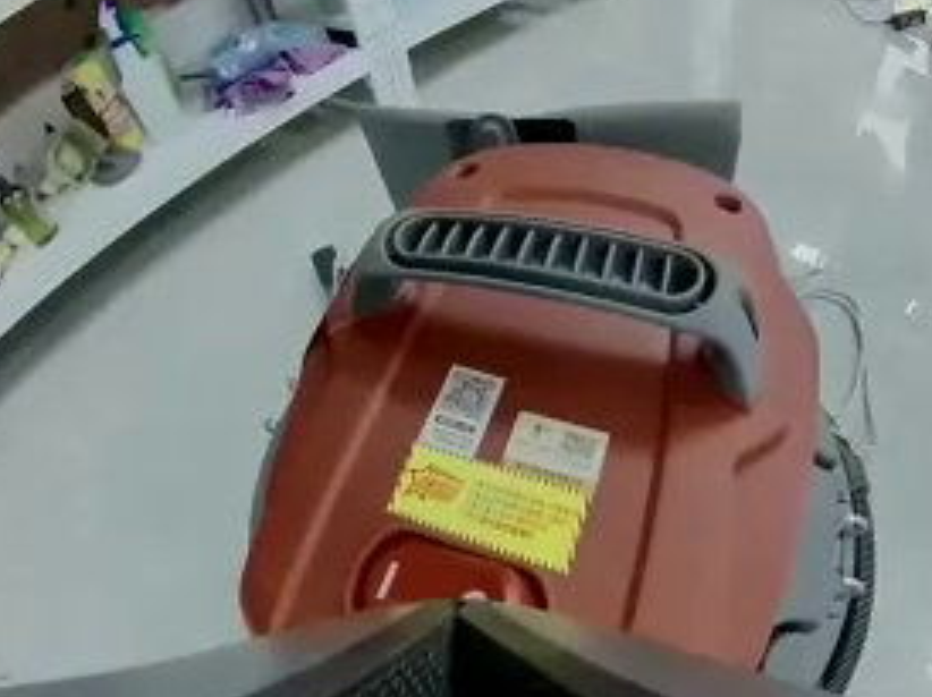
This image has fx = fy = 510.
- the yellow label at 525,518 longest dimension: 2.2 inches
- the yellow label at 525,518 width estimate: 1.0 inches
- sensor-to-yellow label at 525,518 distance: 5.8 inches
